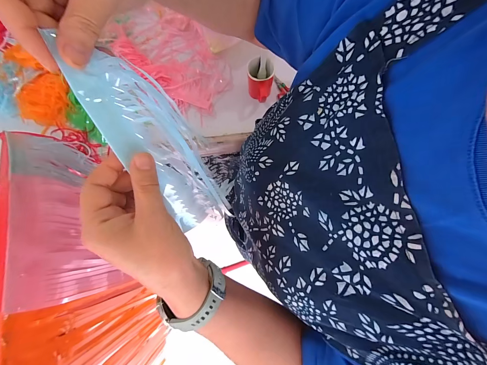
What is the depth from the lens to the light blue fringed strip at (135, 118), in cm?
21.8
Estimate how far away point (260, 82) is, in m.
0.609
